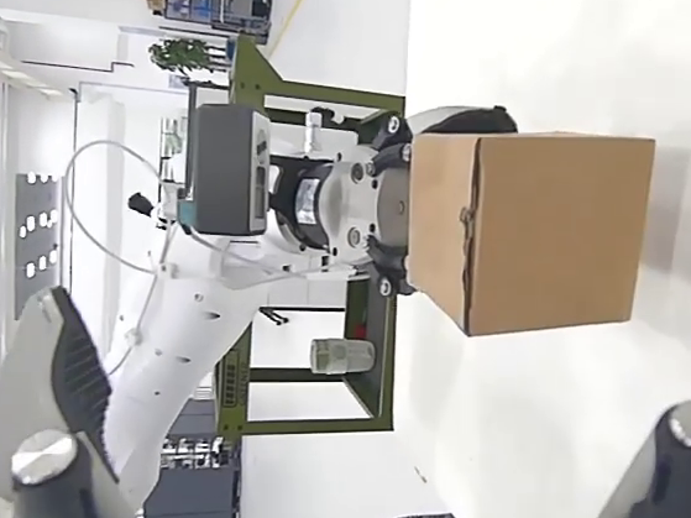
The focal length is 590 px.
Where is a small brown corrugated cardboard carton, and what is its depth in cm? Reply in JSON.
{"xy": [524, 233], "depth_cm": 24.8}
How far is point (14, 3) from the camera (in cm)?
495.3
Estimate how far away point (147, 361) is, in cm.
45.9
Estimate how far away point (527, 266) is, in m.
0.251
